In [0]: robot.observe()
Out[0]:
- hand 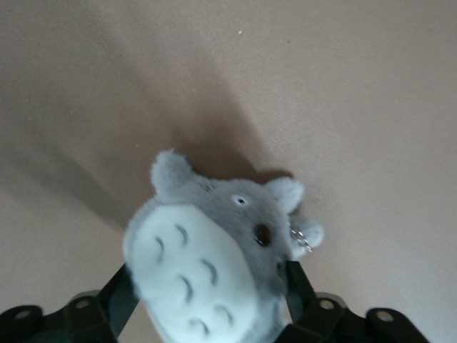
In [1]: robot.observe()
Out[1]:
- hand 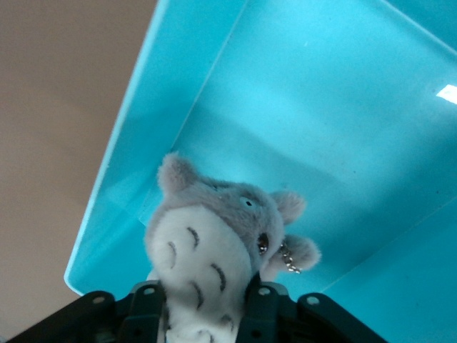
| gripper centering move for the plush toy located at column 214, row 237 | 0.1 inches to the right, 1.5 inches up. |
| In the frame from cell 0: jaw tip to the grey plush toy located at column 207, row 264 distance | 1.9 inches. |
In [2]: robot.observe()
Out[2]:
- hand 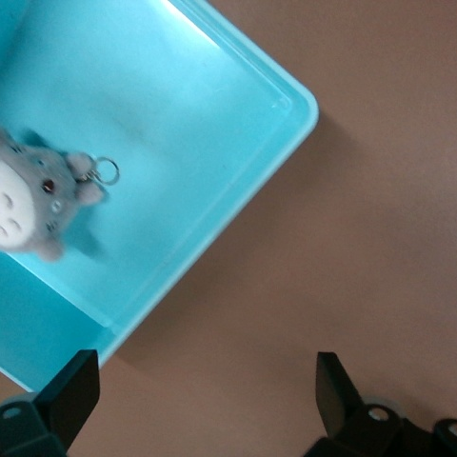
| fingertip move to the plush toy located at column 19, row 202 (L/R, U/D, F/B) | 6.0 inches to the left, 2.9 inches up, 4.9 inches forward. |
